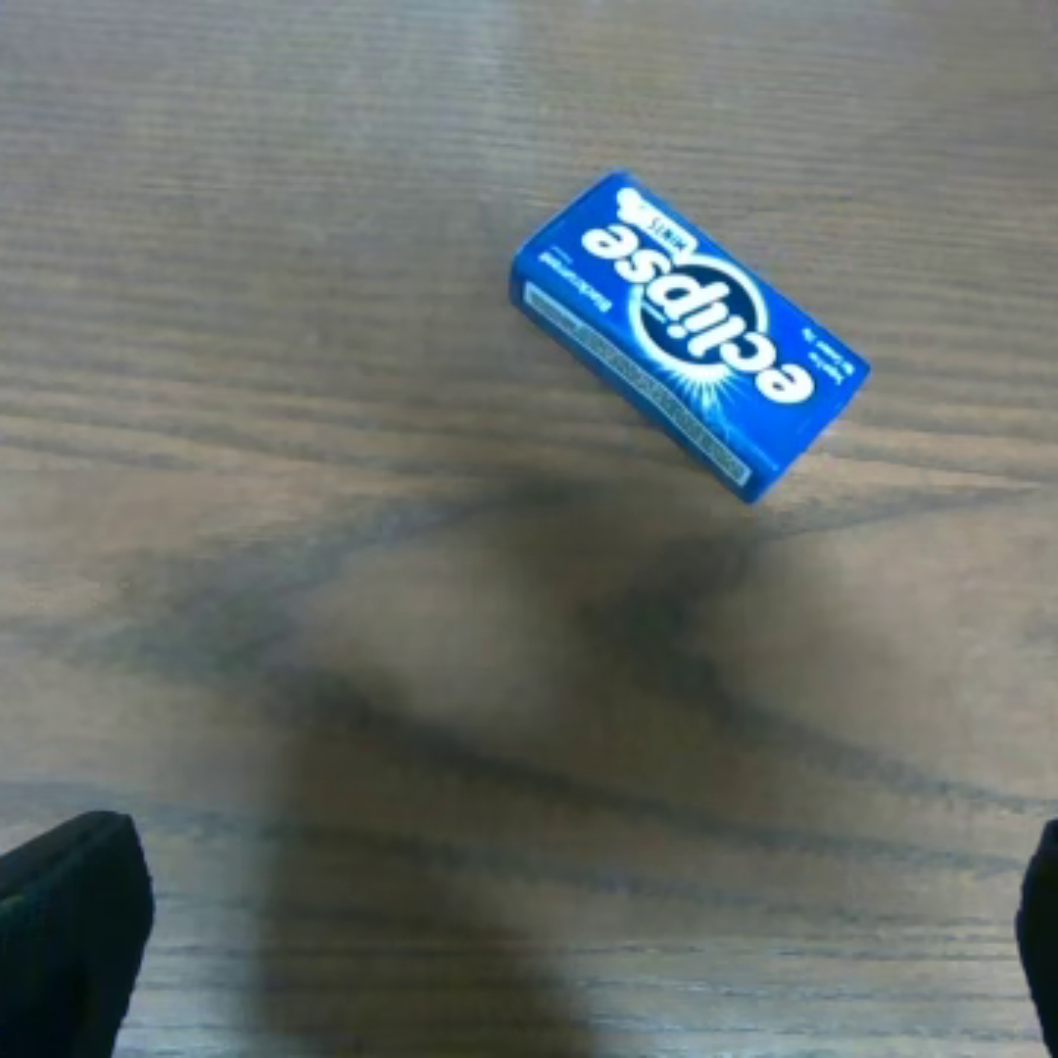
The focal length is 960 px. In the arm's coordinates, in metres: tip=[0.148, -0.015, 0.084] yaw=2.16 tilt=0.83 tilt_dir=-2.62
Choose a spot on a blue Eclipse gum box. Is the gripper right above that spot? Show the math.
Blue Eclipse gum box: at (677, 324)
Where the gripper would land: (534, 886)
Error right in the picture ≈ 0.028 m
Error up in the picture ≈ 0.115 m
Picture right, in the arm's axes = (cos(yaw), sin(yaw)) = (cos(2.16), sin(2.16)) = (-0.556, 0.831)
Picture up, in the arm's axes = (-sin(yaw), cos(yaw)) = (-0.831, -0.556)
Move = error right · picture right + error up · picture up = 0.028 · (-0.556, 0.831) + 0.115 · (-0.831, -0.556) = (-0.111, -0.041) m
Target = tip + move = (0.148, -0.015) + (-0.111, -0.041) = (0.037, -0.056) m
Length of the move = √((-0.111)² + (-0.041)²) = 0.118 m
Lined up (within 0.02 m)? 0.118 ≥ 0.02, so no
